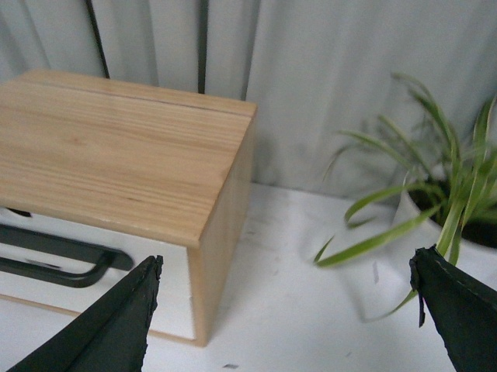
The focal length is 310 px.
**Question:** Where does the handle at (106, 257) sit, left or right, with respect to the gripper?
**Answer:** Going by the photo, left.

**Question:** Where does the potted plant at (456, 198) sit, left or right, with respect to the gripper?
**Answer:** Going by the photo, right.

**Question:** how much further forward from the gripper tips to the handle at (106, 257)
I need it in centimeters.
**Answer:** About 12.7 centimeters, forward only.

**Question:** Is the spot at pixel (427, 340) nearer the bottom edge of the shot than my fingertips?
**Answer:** Yes.

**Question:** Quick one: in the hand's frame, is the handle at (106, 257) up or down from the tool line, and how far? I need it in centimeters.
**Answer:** It's 11.7 centimeters down.

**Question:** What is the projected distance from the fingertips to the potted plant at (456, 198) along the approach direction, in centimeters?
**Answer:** Estimated 23.8 centimeters.

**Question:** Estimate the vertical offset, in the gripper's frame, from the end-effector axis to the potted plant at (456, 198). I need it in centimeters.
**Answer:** Go 12.3 centimeters down.

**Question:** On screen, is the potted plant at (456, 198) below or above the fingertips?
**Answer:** In the photo, the potted plant at (456, 198) is above the fingertips.

